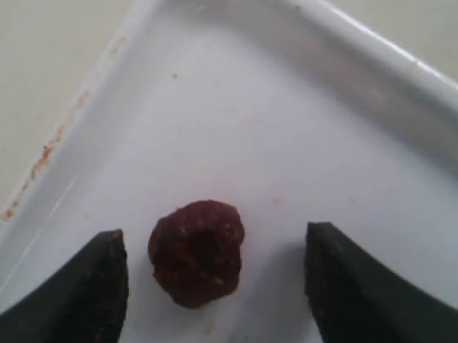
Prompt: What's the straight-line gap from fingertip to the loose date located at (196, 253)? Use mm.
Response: About 7 millimetres

